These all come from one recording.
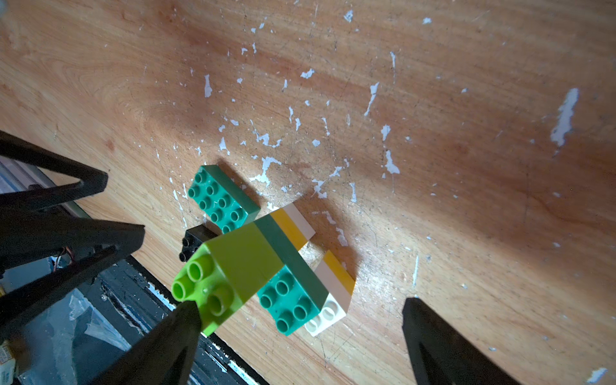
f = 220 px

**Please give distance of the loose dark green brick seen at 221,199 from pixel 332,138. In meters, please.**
0.106 m

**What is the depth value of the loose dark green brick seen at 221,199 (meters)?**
0.188 m

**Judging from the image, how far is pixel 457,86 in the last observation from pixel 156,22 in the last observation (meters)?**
0.277 m

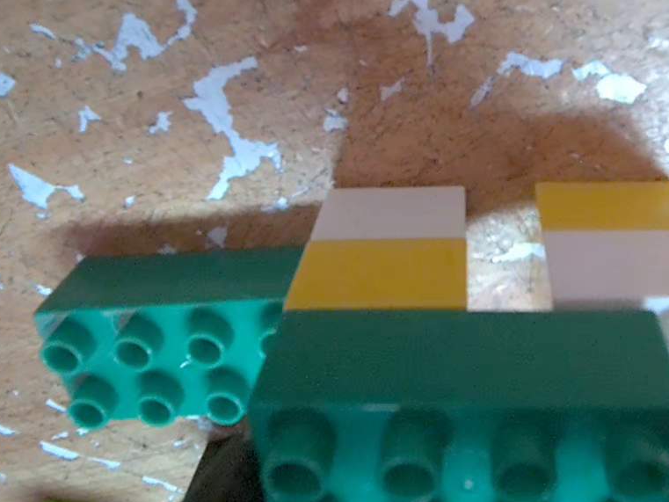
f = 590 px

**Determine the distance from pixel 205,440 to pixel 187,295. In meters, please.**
0.067 m

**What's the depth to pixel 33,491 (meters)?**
0.224 m

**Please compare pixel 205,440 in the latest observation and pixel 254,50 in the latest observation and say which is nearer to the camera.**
pixel 254,50 in the latest observation

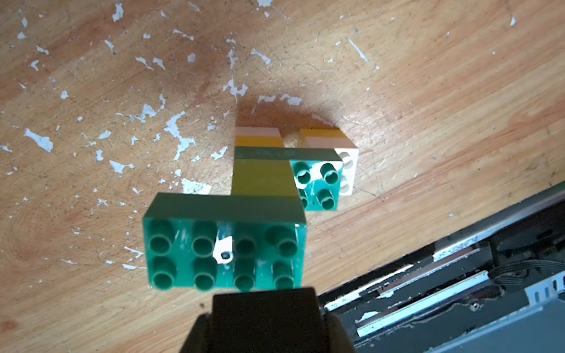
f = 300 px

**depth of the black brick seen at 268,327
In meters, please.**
0.085 m

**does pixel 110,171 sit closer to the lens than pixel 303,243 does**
nope

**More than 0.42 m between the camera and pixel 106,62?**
nope

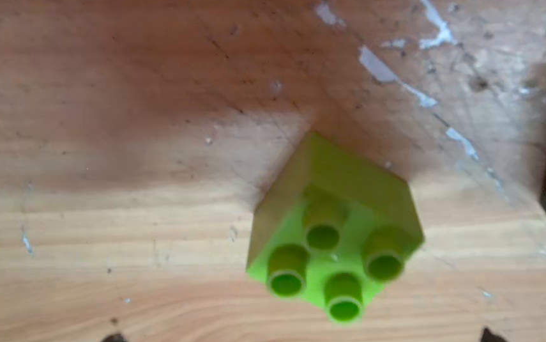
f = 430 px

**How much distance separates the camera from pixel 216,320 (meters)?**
0.151 m

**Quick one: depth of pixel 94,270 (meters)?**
0.141 m

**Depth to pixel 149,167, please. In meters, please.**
0.117 m

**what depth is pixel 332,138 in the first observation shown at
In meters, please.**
0.166 m

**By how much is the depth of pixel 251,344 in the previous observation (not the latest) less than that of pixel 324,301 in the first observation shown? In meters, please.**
0.052 m

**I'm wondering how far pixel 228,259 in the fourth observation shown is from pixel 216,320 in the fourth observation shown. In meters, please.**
0.027 m

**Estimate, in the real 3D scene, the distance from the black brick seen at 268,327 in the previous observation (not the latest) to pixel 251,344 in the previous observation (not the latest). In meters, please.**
0.006 m

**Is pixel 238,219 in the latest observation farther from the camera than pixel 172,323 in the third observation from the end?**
nope

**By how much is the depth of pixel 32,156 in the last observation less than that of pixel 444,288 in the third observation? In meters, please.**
0.203 m

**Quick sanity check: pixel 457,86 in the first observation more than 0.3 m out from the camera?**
nope

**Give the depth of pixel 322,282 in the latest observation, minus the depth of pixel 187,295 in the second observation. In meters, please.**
-0.036 m

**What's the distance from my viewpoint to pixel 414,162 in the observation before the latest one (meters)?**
0.253 m

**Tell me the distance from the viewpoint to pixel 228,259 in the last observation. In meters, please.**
0.135 m

